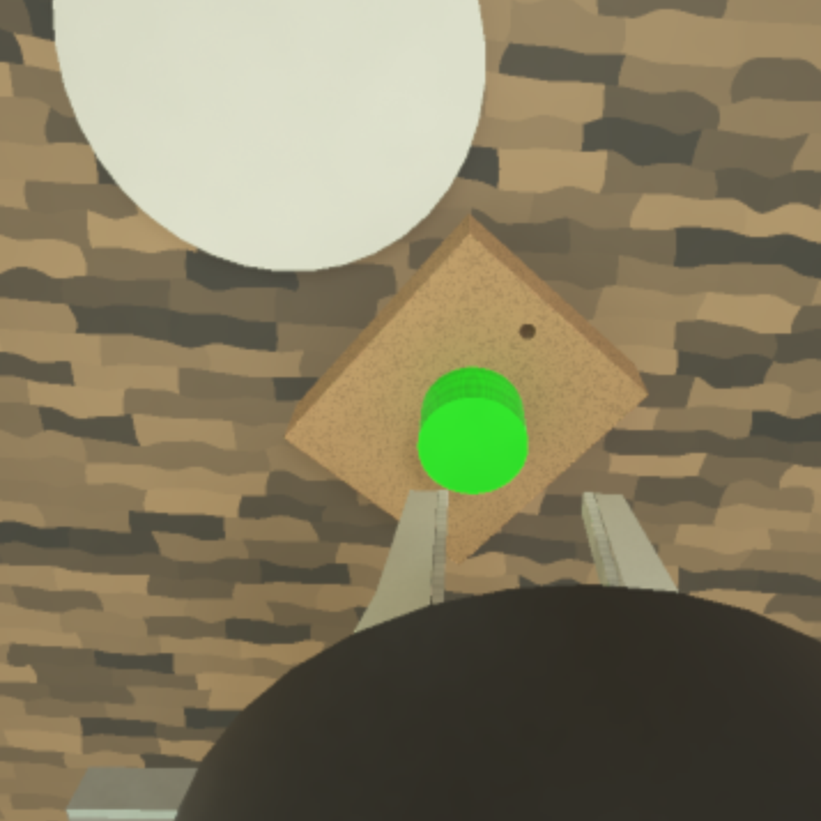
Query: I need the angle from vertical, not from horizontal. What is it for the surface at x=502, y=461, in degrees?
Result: about 90 deg
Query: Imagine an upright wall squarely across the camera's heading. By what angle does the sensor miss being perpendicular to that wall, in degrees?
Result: about 27 deg
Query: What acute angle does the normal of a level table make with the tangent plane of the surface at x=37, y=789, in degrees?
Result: about 90 deg
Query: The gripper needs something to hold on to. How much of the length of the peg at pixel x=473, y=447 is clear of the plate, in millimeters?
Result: about 18 mm
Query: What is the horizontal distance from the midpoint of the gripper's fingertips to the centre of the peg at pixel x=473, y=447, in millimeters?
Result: about 19 mm
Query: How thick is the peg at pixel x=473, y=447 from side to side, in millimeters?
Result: about 27 mm
